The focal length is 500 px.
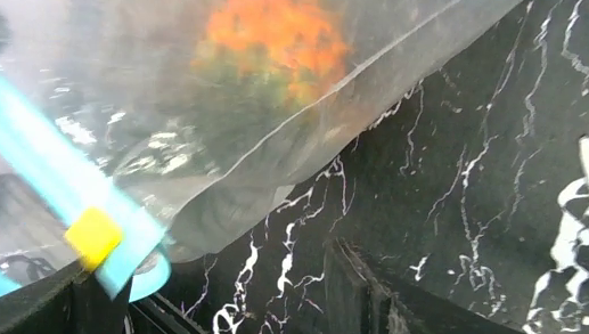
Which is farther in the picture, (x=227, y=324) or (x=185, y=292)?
(x=185, y=292)

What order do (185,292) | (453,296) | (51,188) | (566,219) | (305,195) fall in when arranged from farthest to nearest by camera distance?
(185,292), (305,195), (453,296), (566,219), (51,188)

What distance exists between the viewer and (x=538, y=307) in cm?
27.6

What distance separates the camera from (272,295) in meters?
0.374

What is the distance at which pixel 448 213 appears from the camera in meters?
0.308

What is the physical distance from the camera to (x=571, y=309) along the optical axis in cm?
26.7

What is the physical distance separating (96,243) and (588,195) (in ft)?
0.834

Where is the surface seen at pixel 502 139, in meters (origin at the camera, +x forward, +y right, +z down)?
(0.295, 0.119, -0.015)

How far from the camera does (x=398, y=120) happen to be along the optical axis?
1.089 ft

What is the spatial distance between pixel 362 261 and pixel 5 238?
0.643 m

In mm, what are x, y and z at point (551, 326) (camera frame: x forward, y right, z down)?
(271, 137, 86)

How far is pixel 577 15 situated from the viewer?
0.281 metres

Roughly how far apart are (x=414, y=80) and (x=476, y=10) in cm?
5.3

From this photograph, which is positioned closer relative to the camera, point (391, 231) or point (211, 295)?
point (391, 231)

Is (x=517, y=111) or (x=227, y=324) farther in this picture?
(x=227, y=324)

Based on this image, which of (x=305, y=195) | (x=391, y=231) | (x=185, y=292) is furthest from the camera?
(x=185, y=292)

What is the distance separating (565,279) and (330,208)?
14.8cm

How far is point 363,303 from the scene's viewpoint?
0.331 feet

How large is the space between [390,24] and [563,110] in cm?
11.4

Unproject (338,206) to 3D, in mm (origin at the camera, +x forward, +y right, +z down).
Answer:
(350, 30, 28)

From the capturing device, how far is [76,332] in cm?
9.3

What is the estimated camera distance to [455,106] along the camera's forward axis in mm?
312

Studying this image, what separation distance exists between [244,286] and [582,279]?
0.230 metres
